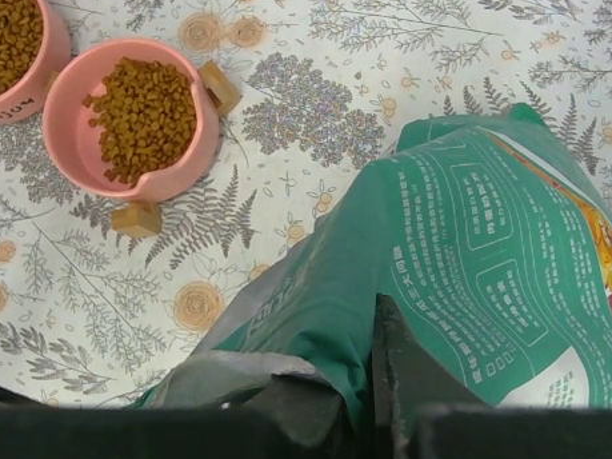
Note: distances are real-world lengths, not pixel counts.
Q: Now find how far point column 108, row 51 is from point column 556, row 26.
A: 369 millimeters
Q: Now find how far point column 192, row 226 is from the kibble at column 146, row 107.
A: 100 millimeters
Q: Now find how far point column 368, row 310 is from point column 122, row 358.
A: 398 millimeters
